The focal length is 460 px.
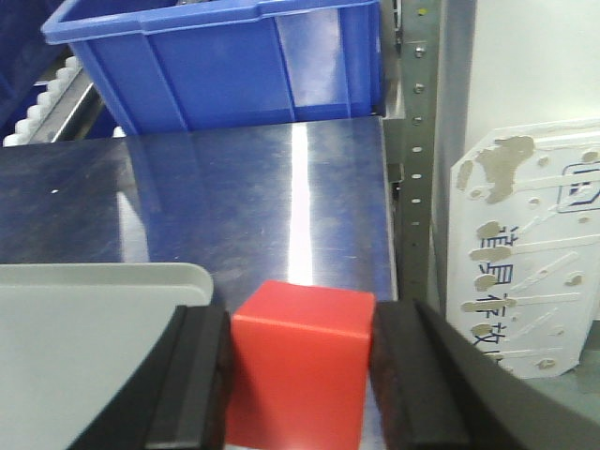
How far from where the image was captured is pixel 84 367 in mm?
313

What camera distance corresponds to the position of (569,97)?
67.9 cm

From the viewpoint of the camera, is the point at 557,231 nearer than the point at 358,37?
No

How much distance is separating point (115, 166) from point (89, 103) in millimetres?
222

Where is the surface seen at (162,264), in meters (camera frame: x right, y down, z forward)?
(-0.104, 0.041, 0.352)

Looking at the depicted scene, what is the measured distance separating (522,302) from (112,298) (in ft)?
2.686

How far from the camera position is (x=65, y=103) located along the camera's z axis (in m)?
0.667

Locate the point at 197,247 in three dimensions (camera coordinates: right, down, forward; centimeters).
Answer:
(-8.7, 3.2, 39.3)

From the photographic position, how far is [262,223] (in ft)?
1.328

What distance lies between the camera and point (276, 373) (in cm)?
10.7

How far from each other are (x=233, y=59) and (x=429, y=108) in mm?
287

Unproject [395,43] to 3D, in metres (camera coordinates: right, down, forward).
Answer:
(0.127, -0.224, 0.626)

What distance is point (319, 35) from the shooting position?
0.465 m

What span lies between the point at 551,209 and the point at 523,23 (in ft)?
1.068

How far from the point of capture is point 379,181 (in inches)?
16.70

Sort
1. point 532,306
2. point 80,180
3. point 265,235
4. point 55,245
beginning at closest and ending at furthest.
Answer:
point 265,235, point 55,245, point 80,180, point 532,306

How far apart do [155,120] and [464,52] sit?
44.9 centimetres

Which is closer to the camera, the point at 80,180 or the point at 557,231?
the point at 80,180

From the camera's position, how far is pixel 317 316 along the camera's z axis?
0.354ft

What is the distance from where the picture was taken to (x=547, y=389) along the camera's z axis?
1042 mm

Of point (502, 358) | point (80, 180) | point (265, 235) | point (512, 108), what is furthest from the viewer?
point (502, 358)

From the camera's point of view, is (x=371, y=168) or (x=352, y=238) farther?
(x=371, y=168)

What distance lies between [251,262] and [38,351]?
0.161 meters
